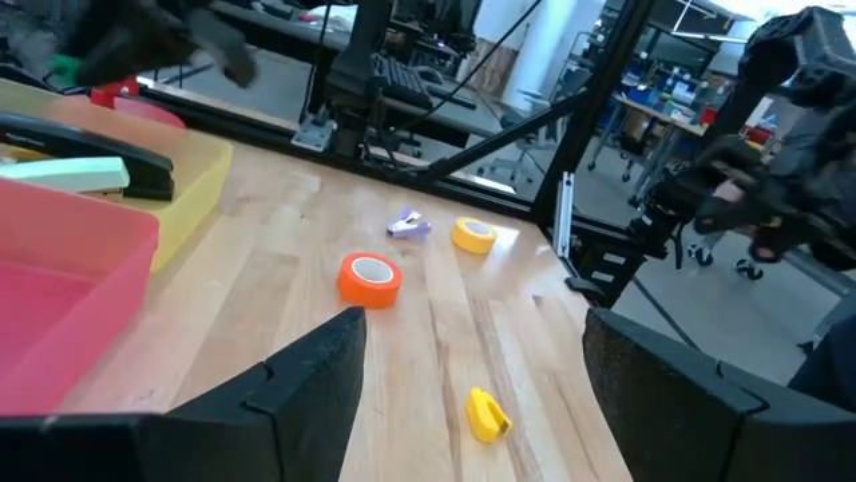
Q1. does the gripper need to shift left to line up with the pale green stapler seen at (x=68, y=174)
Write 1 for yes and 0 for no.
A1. 1

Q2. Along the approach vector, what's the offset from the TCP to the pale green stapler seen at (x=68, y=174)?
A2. Still 9.9 inches.

